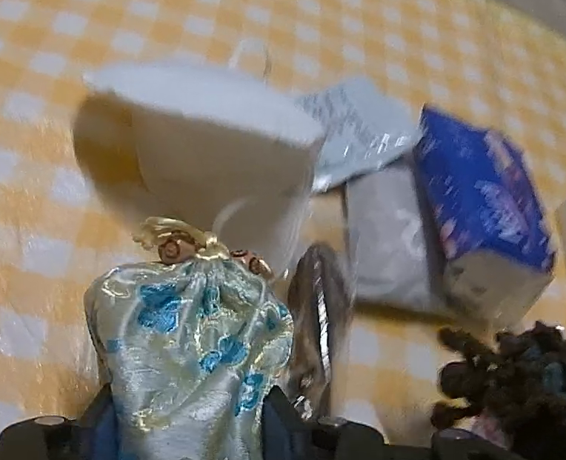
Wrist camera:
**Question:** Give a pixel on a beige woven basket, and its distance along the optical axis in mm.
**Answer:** Not in view.

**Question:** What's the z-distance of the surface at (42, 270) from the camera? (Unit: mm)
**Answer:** 222 mm.

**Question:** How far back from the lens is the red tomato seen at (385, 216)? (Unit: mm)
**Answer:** Not in view.

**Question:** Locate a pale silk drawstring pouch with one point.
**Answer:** (187, 358)

